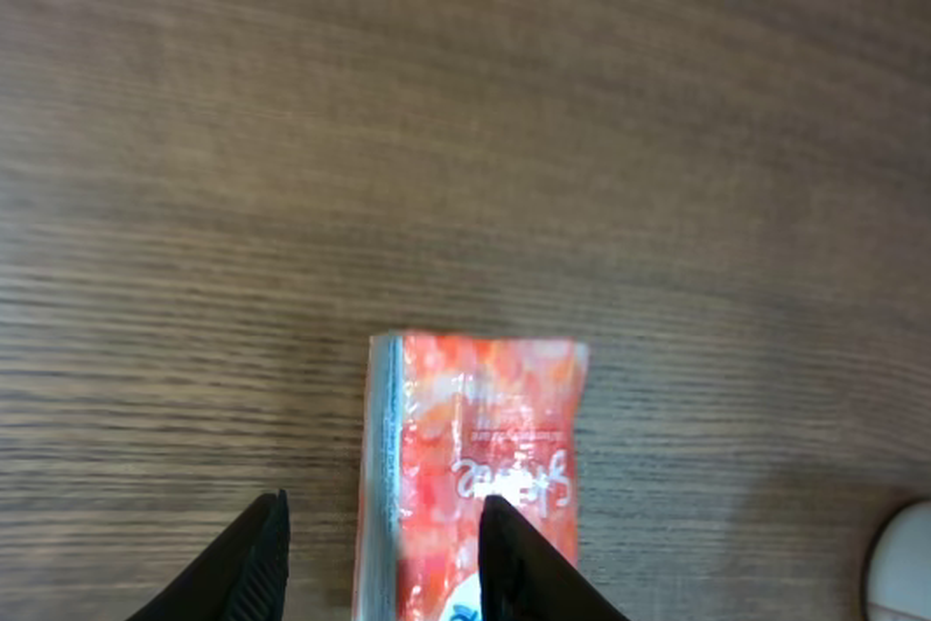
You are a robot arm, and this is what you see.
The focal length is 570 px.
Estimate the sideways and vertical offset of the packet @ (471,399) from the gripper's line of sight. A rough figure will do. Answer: right by 2 cm, up by 0 cm
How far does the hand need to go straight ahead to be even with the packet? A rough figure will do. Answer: 3 cm
